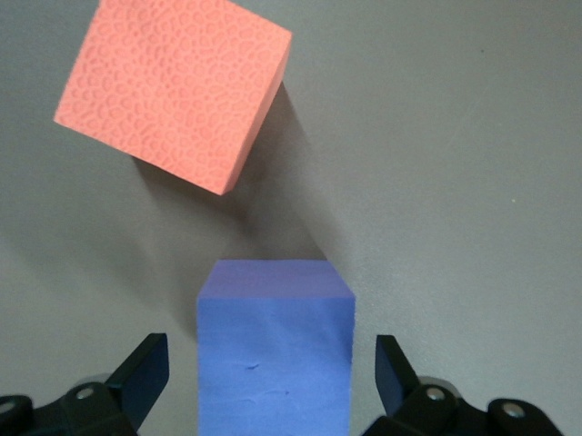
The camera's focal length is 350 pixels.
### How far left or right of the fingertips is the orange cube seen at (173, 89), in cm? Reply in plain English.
The side offset from the fingertips to the orange cube seen at (173, 89) works out to 2.9 centimetres left.

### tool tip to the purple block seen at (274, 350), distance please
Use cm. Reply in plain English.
Right now, the purple block seen at (274, 350) is 3.3 centimetres from the gripper tips.

